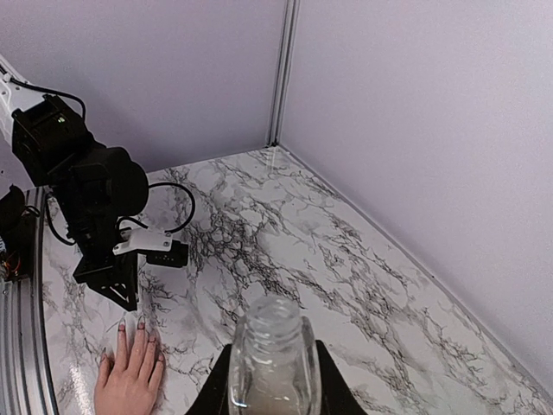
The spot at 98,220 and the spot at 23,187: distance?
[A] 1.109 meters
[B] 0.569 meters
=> B
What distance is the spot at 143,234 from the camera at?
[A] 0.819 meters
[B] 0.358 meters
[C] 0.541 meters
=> B
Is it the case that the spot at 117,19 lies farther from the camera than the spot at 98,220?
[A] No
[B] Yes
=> B
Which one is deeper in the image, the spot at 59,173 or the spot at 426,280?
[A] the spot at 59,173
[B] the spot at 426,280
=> B
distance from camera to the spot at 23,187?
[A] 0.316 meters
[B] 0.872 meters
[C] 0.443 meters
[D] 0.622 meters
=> D
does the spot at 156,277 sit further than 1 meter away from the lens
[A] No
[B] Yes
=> A
